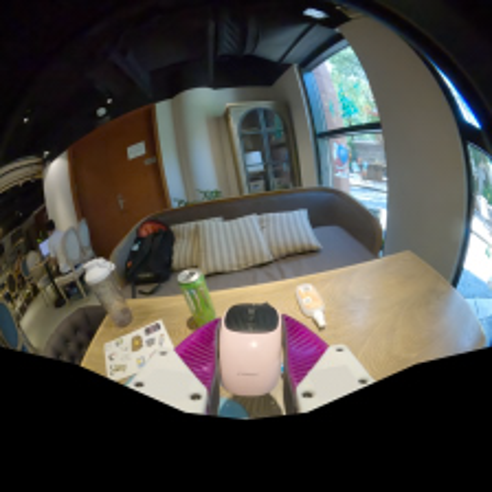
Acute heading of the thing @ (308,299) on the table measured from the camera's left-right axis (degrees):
81
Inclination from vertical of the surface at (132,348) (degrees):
89
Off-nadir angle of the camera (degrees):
65
